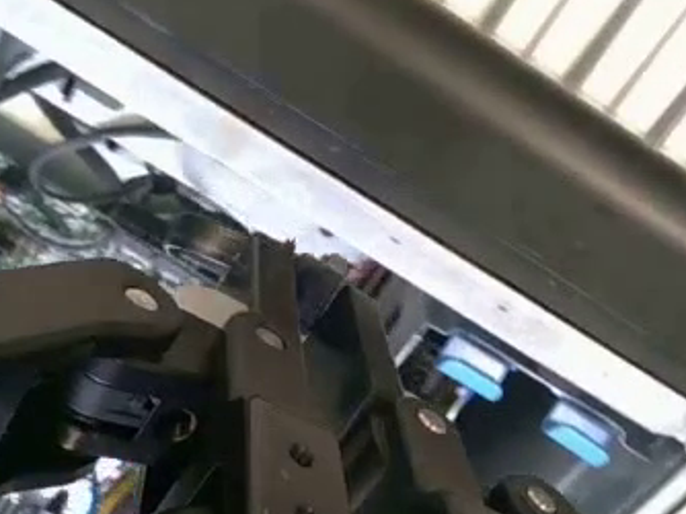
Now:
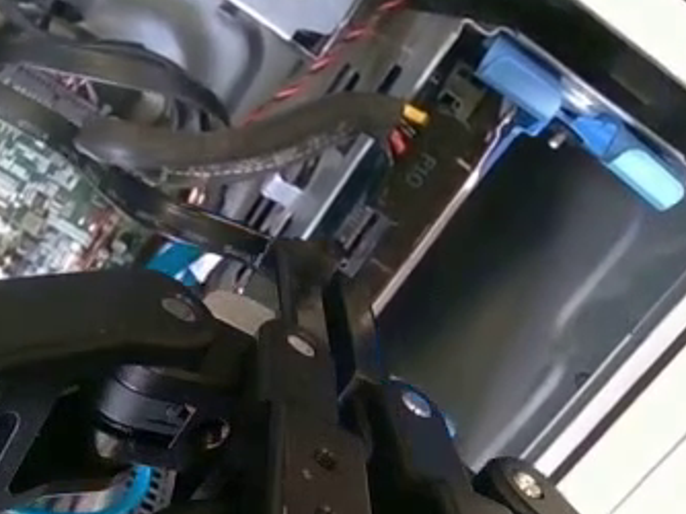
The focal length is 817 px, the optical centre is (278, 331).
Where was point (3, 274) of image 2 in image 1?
hidden
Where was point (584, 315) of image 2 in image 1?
hidden
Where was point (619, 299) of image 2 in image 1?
[580, 507]
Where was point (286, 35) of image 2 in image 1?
hidden
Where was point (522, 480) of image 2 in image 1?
on the gripper
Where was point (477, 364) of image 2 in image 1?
out of view
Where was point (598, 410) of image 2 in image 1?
out of view
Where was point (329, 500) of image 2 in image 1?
on the gripper
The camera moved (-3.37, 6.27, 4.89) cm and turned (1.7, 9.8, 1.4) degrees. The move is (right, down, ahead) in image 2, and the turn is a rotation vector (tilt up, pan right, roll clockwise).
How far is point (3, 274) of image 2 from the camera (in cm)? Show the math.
Same point in image 1: hidden, so can't triangulate
Depth ≈ 32.0 cm
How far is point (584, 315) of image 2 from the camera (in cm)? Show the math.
Same point in image 1: hidden, so can't triangulate
Depth ≈ 20.1 cm
